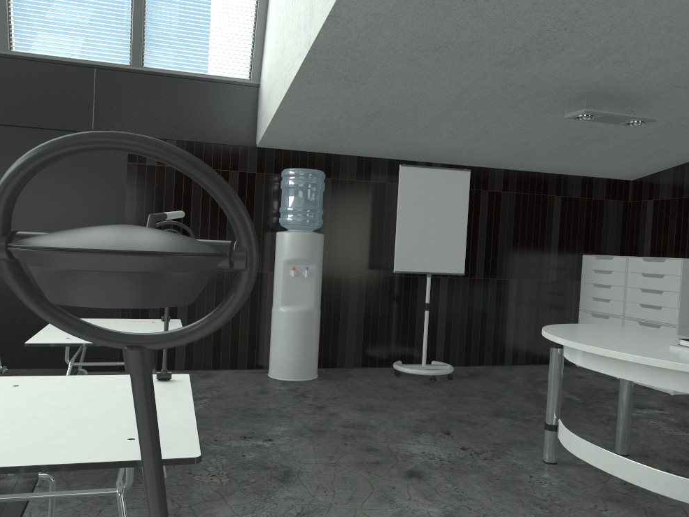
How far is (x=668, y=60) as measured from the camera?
380 cm

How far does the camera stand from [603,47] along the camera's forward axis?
143 inches

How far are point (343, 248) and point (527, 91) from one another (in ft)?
7.23

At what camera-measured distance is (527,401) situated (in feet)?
15.8

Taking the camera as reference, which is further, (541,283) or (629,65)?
(541,283)

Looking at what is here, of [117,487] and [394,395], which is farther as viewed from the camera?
[394,395]

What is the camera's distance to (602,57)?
3.77 meters

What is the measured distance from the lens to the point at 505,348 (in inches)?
247

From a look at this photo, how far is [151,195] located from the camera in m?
5.24

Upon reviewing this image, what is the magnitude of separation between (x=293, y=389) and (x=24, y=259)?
469 cm

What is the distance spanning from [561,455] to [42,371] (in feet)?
9.55

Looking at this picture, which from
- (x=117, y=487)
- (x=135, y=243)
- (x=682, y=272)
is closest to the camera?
(x=135, y=243)

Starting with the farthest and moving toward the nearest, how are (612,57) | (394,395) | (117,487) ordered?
(394,395) > (612,57) > (117,487)

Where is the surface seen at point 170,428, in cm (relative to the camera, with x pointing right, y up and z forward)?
(-45, -44, 161)

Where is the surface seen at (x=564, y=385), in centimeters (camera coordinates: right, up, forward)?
(196, -112, 550)

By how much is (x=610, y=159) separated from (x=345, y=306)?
2.87 m

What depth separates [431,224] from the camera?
5551 mm

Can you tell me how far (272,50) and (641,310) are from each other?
13.0 feet

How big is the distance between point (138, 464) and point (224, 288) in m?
4.12

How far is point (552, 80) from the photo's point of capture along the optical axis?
13.4 ft

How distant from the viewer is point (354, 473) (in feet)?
10.3

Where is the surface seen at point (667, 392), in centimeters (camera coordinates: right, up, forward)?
(279, -115, 534)

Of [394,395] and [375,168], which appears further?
[375,168]
